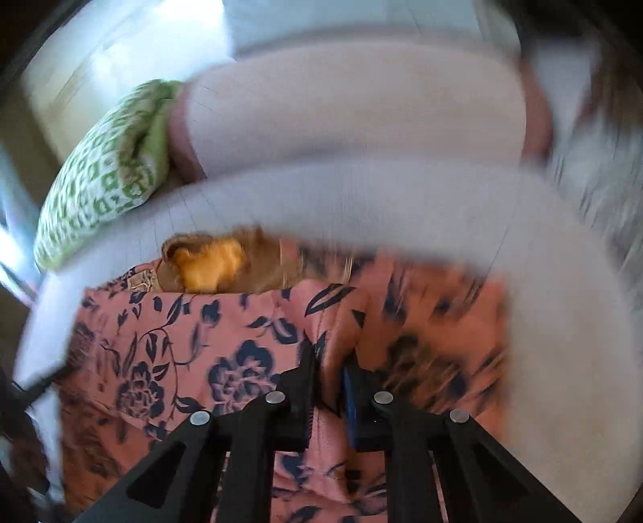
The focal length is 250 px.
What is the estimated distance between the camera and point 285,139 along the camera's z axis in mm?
330

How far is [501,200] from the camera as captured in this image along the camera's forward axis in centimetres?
23.4

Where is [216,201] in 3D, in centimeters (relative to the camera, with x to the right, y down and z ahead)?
(-14.5, -10.9, 30.6)

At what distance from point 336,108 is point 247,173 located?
16.7 centimetres

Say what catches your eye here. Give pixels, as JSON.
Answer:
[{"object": "yellow neckline", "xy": [209, 262]}]

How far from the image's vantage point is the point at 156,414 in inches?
5.68

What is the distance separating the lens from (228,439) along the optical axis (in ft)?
0.204

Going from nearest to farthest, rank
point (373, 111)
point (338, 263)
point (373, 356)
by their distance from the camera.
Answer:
point (373, 356), point (338, 263), point (373, 111)

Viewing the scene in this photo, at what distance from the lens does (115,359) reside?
0.565 ft

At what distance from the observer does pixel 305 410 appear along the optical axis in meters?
0.075

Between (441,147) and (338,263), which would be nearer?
(338,263)

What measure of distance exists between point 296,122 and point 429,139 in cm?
19.9

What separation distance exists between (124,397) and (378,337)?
0.748 ft

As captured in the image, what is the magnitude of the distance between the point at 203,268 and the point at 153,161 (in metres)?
0.292

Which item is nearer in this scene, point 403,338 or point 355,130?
point 403,338

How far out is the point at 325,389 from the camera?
10.1 cm

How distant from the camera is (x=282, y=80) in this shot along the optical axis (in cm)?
27.4

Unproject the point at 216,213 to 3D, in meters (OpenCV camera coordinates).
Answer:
(-0.135, -0.087, 0.288)
